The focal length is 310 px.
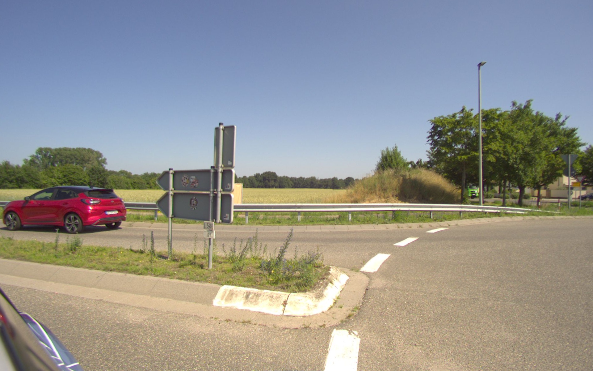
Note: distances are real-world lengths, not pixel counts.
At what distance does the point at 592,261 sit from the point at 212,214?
722 cm

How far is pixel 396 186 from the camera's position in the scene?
2546cm

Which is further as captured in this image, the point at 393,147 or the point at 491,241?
the point at 393,147

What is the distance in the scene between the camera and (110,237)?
936 cm

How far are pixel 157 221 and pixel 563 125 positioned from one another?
3715 centimetres

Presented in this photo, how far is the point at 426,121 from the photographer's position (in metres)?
25.5

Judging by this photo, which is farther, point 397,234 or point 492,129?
point 492,129

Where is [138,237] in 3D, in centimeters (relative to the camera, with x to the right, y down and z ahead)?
(-474, 159, 951)

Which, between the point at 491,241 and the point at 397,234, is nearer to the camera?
the point at 491,241

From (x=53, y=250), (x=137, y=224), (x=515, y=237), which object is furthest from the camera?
(x=137, y=224)

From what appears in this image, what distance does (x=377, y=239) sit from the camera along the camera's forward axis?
29.6 feet

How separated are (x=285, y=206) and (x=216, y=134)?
6.90m

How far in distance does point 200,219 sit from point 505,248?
703cm

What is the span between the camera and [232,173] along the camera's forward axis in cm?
462

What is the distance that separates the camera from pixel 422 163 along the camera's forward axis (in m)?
63.7

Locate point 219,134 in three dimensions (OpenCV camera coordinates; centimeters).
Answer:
(-110, -73, 467)

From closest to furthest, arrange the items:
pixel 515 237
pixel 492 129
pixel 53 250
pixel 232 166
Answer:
pixel 232 166 → pixel 53 250 → pixel 515 237 → pixel 492 129

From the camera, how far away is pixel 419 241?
28.2 feet

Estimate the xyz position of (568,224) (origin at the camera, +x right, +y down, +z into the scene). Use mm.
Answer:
(11623, 1632, 12969)

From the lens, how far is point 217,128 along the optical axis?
191 inches

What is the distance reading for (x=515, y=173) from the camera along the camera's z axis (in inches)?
1123

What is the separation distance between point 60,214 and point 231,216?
28.2ft

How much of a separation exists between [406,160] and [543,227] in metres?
32.7
